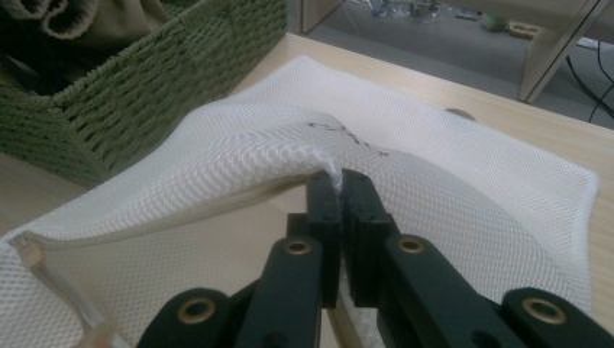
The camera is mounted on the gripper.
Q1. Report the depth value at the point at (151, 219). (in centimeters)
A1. Its depth is about 13.3 centimeters.

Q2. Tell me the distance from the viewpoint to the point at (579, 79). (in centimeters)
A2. 166.5 centimeters or so.

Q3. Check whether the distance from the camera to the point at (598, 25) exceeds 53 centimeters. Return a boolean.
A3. true

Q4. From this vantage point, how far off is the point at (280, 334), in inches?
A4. 1.9 inches or so.

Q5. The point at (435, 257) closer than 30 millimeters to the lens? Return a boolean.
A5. false

